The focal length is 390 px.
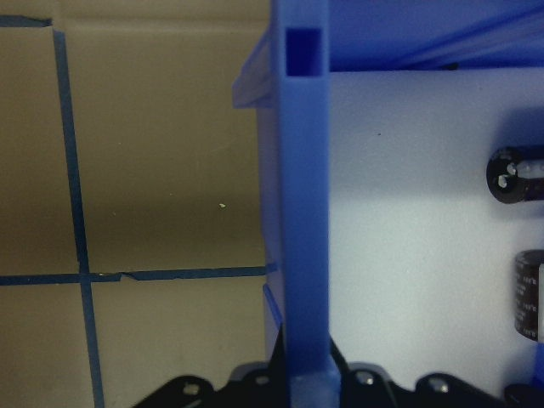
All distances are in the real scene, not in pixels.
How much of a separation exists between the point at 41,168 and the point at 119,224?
0.289 ft

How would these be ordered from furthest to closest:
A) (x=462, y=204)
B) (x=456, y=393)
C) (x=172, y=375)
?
(x=172, y=375)
(x=462, y=204)
(x=456, y=393)

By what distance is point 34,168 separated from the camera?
1.214 feet

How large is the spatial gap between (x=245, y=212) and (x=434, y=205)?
0.625 ft

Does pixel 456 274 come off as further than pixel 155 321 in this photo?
No

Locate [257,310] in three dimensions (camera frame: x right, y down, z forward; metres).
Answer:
(-0.018, 0.113, 0.414)

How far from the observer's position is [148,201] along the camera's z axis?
1.258 ft

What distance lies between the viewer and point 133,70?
36.1cm

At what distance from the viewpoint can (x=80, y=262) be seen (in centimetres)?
39.0

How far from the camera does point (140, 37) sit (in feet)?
1.169

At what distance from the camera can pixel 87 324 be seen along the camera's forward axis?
40.2 centimetres

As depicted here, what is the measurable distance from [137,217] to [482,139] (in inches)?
11.99

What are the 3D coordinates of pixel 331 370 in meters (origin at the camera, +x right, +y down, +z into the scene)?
(0.017, 0.051, 0.120)

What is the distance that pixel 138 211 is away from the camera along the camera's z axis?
38.4 cm

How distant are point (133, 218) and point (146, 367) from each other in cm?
16.2

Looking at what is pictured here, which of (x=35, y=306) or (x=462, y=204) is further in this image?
(x=35, y=306)

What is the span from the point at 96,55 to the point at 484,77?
31.8 centimetres

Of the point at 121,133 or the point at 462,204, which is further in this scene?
the point at 121,133

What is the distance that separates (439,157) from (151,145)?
0.255 m

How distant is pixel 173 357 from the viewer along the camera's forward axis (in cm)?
41.6

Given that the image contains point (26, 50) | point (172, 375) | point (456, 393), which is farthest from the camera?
point (172, 375)

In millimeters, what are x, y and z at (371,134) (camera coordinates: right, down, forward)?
(60, -43, 245)

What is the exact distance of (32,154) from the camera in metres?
0.367
